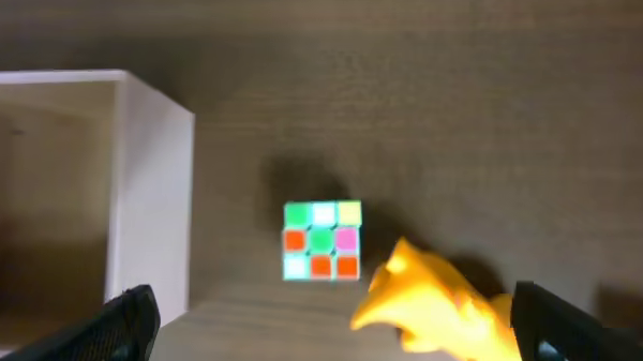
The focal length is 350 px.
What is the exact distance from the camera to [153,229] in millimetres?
264

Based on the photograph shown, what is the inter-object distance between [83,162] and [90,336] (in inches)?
12.70

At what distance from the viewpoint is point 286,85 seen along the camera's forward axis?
32.2 cm

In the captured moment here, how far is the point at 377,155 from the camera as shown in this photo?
1.015 ft

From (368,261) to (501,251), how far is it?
0.371ft

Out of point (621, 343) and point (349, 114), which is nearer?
point (621, 343)

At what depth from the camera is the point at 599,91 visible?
0.979 feet

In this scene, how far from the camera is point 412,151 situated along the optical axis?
307 mm

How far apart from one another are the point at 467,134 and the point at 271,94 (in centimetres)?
18.0

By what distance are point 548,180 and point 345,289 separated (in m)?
0.198

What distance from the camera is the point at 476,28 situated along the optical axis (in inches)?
12.30

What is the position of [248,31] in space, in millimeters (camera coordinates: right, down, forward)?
(-70, -142, 330)

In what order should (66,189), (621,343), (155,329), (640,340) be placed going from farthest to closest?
1. (66,189)
2. (640,340)
3. (155,329)
4. (621,343)

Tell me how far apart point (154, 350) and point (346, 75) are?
302mm

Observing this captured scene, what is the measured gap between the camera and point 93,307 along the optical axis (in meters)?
0.319

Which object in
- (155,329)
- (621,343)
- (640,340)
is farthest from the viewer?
(640,340)

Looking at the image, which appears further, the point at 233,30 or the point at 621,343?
the point at 233,30

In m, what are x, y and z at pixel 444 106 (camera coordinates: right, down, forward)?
(0.110, -0.066, 0.308)

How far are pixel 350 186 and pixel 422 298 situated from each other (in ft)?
0.370

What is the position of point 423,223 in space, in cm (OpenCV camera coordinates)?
(8.9, 3.7, 30.1)

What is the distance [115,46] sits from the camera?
0.340m

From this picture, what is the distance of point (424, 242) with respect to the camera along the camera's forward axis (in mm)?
299

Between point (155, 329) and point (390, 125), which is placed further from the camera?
point (390, 125)
